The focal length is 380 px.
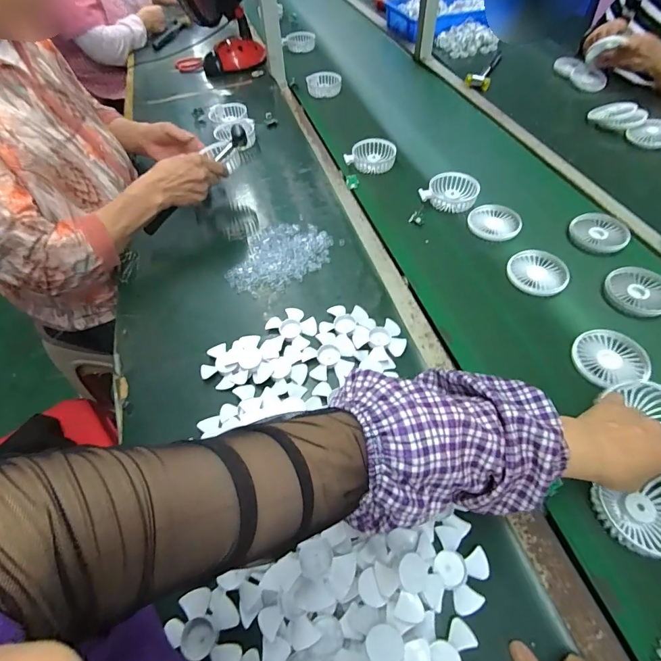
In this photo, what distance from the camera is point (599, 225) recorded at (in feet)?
2.178

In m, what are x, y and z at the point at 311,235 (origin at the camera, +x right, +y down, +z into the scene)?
(-0.032, -0.166, 0.664)

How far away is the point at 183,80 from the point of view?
1.209 m

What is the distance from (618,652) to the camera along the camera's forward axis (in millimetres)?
334

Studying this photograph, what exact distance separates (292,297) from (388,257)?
0.179m

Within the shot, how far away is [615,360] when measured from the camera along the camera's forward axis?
0.503 metres

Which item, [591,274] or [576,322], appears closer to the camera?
[576,322]

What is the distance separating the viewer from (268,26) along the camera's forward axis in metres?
1.052

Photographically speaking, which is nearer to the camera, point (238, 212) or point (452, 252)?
point (452, 252)

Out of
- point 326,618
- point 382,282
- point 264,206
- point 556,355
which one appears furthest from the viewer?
point 264,206

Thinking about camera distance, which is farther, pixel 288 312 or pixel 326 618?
pixel 288 312

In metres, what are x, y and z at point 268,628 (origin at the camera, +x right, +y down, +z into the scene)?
(-0.055, 0.266, 0.339)

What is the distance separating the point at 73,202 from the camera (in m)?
0.606

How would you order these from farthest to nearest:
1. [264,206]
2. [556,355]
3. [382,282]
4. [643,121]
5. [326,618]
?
[643,121] > [264,206] > [382,282] > [556,355] > [326,618]

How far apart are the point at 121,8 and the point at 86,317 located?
1331 mm

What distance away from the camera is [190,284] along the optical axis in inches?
25.17

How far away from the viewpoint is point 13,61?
0.550 m

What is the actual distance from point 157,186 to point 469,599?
0.670 meters

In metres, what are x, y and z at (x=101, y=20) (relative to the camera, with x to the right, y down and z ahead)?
(-0.759, -1.026, 1.259)

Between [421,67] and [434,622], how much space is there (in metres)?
1.392

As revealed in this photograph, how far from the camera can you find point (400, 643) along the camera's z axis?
0.313 metres

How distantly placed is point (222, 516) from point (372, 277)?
46.7cm

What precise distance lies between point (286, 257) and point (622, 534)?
0.546 metres
